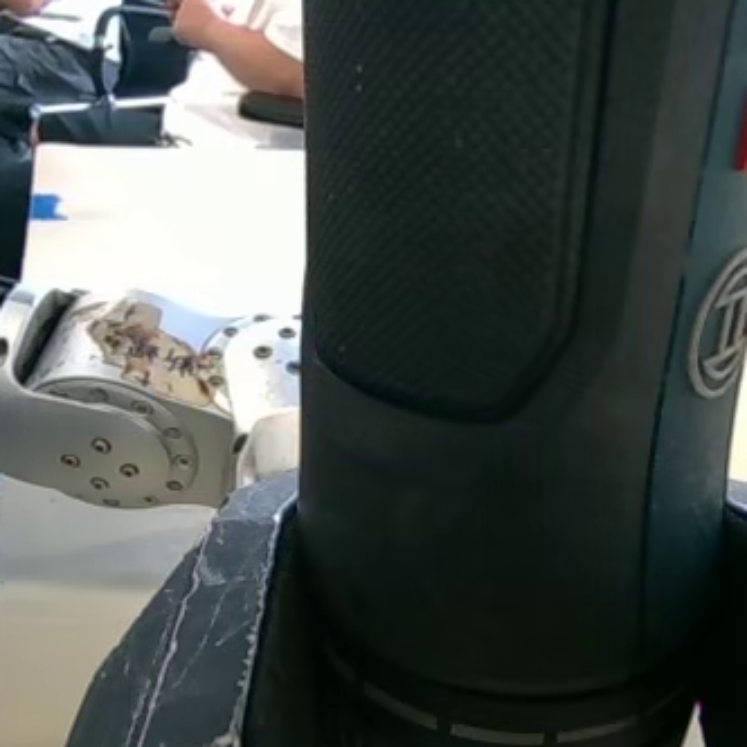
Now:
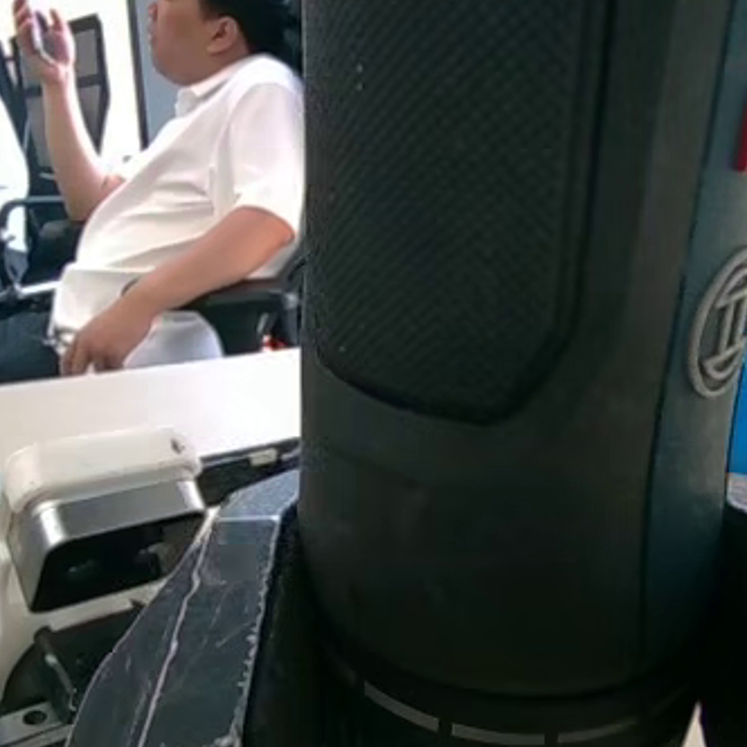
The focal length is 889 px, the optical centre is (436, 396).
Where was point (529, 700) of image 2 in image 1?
on the gripper
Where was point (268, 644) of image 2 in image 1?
on the gripper
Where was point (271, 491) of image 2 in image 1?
on the gripper
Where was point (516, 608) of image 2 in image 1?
on the gripper
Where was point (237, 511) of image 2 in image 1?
on the gripper
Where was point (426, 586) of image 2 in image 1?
on the gripper
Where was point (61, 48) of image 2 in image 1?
out of view
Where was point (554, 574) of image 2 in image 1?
on the gripper
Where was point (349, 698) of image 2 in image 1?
on the gripper
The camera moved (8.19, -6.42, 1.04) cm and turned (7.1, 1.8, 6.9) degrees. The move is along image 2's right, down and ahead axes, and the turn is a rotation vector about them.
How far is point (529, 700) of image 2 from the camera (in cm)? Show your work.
In image 1: it moves with the camera, so can't triangulate
Estimated depth ≈ 7.0 cm
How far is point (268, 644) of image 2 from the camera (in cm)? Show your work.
In image 1: it moves with the camera, so can't triangulate
Estimated depth ≈ 6.3 cm
